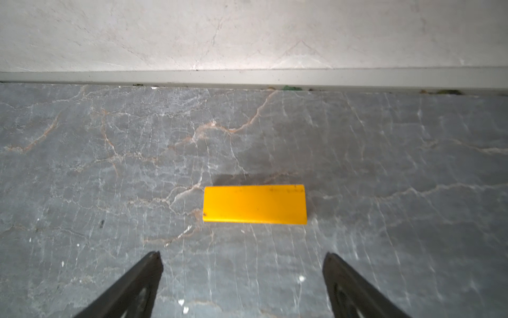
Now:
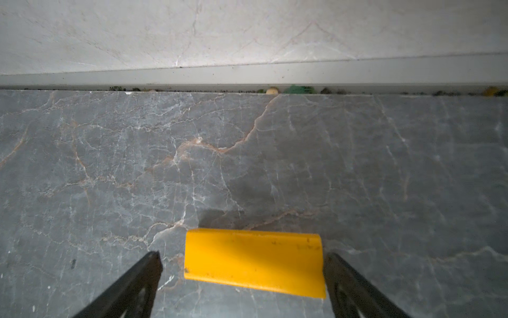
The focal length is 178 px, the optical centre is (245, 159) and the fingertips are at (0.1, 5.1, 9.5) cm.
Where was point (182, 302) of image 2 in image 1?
[198, 245]
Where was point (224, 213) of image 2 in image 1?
[233, 176]
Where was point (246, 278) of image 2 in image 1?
[250, 215]
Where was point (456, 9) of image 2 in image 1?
[393, 37]
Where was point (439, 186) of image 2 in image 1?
[383, 151]
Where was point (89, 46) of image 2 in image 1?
[122, 49]
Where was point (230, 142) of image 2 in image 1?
[238, 124]
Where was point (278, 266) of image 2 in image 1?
[274, 205]
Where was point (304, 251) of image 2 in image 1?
[292, 193]
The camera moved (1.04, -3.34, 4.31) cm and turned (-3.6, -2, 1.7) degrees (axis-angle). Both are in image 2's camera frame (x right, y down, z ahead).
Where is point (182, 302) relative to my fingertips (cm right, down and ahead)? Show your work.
Same point in image 1: (198, 245)
Lens distortion: small
Without the rotation = (198, 245) rotated by (3.6, 2, -1.7) degrees = (208, 232)
Shift in y = 232 - 302 = -70 px
Pixels from centre = 232 - 159 = 73 px
Depth = (focal length * move down - pixels from centre * move ahead) / shift = (178 * (-3.34) - 73 * 4.31) / (-70) = (-594.52 - 314.63) / (-70) = -909.15 / (-70) = 13.0 cm
Right of the camera: about -4.6 cm
Down from the camera: about 9.8 cm
Offset = (right, down, depth) - fingertips = (-4.6, 9.8, 13.0) - (0.1, 5.1, 9.5) = (-4.7, 4.7, 3.5) cm
Is that point where the fingertips would close? no
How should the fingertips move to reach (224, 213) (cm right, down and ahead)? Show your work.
Same point in image 1: (233, 176)
Lens distortion: small
Without the rotation = (233, 176) rotated by (3.6, 2, -1.7) degrees = (240, 165)
Shift in y = 165 - 213 = -48 px
Pixels from centre = 165 - 159 = 6 px
Depth = (focal length * move down - pixels from centre * move ahead) / shift = (178 * (-3.34) - 6 * 4.31) / (-48) = (-594.52 - 25.86) / (-48) = -620.38 / (-48) = 12.9 cm
Right of the camera: about -1.5 cm
Down from the camera: about 3.7 cm
Offset = (right, down, depth) - fingertips = (-1.5, 3.7, 12.9) - (0.1, 5.1, 9.5) = (-1.6, -1.4, 3.4) cm
Is that point where the fingertips would close? no
